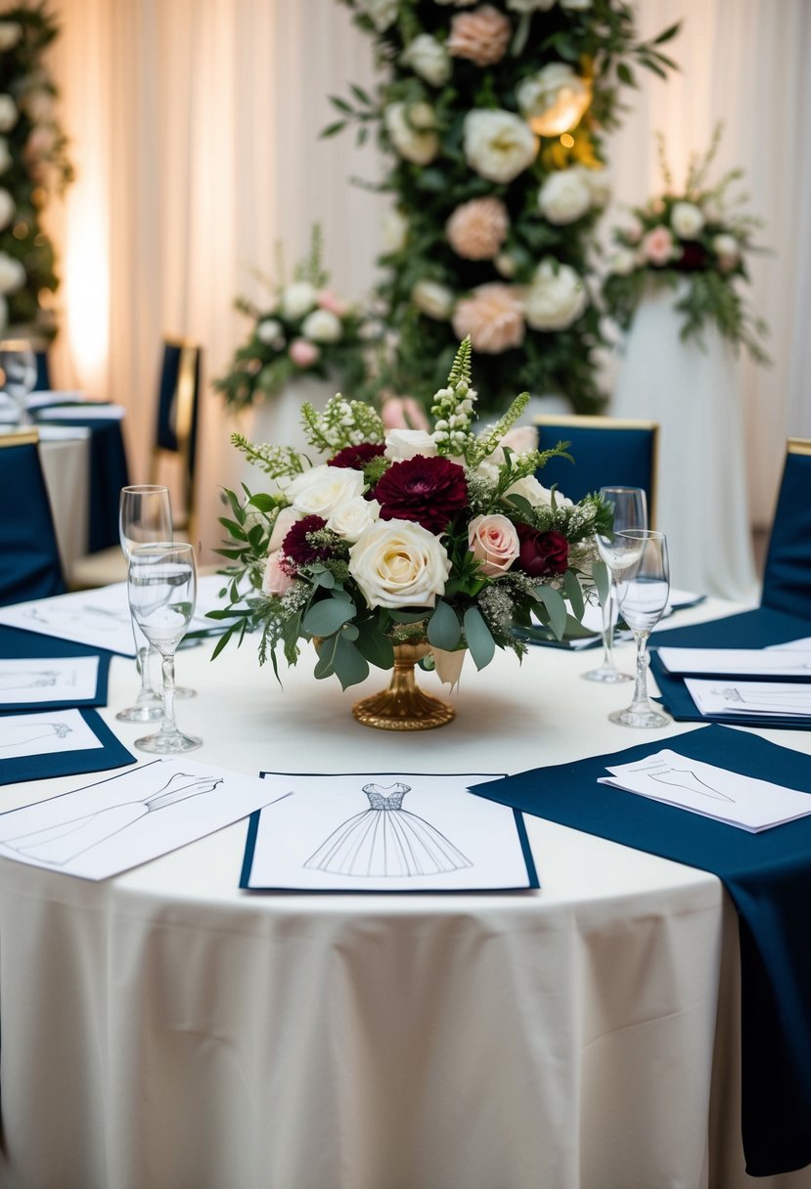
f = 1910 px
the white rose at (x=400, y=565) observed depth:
171 centimeters
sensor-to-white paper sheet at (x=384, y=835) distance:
160 centimeters
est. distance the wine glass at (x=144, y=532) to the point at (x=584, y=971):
71 centimeters
